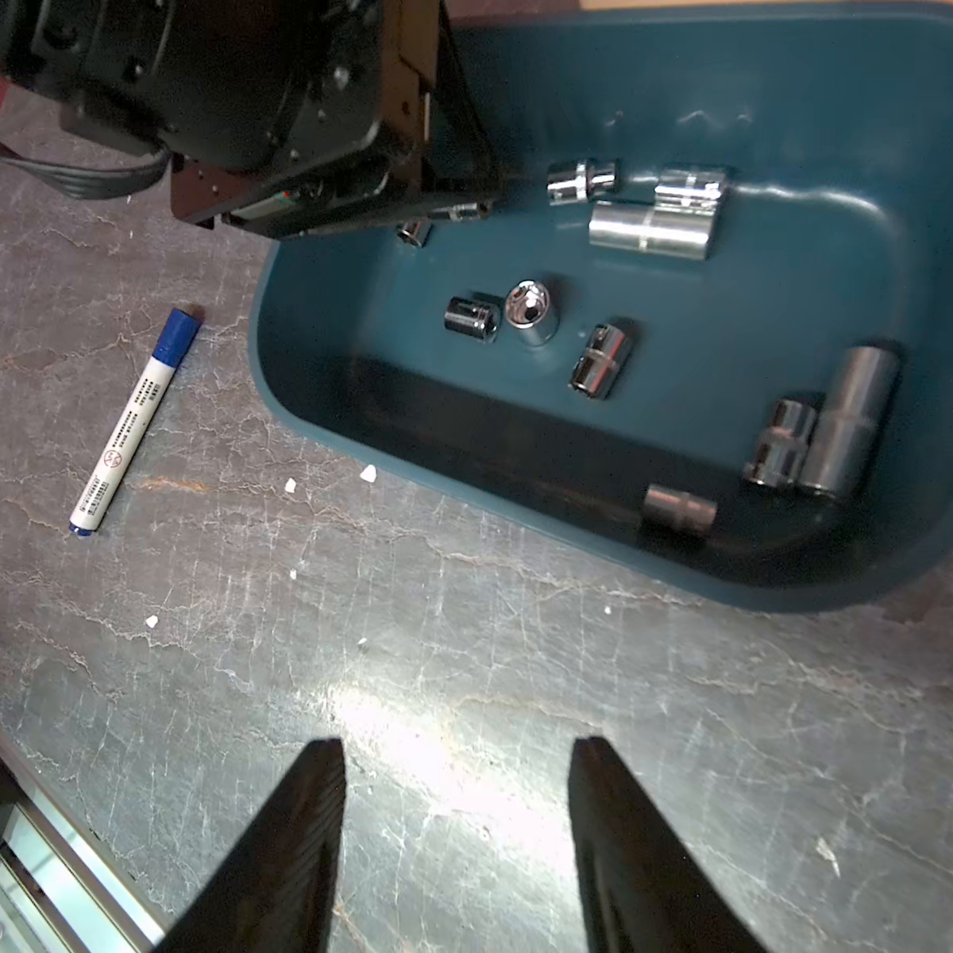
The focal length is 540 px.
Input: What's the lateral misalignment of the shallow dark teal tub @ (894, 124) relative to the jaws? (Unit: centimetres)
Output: right: 14.1
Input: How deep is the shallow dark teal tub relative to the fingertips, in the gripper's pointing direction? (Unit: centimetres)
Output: 13.6
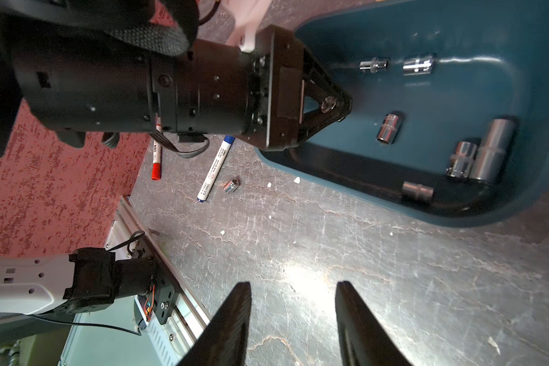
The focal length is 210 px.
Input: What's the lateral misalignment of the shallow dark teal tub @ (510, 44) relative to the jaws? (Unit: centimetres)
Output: right: 17.6
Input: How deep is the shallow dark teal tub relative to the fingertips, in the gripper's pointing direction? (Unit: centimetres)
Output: 13.4
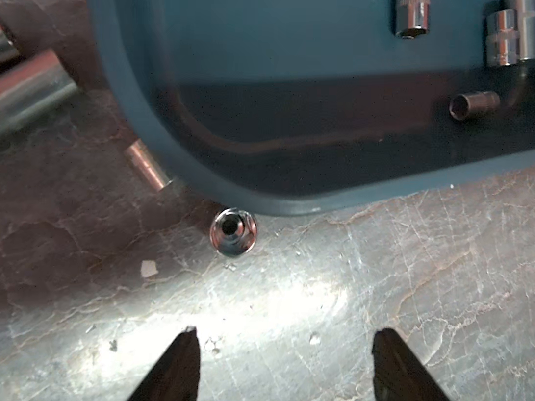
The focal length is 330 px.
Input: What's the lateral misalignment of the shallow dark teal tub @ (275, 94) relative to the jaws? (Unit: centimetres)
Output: left: 0.5
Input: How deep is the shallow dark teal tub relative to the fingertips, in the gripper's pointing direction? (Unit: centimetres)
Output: 8.9
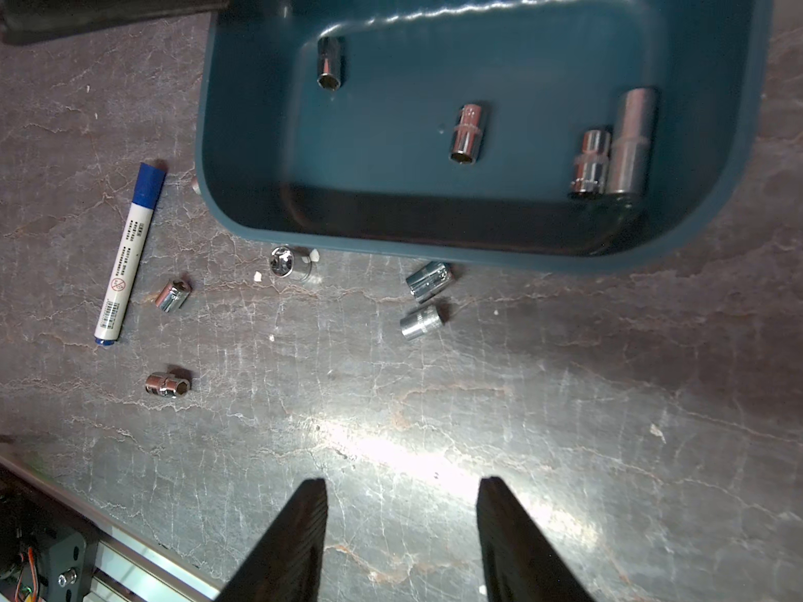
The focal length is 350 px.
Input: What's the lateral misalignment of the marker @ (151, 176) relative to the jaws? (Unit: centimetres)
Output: left: 20.0
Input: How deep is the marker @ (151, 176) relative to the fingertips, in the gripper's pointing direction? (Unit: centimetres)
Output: 22.7
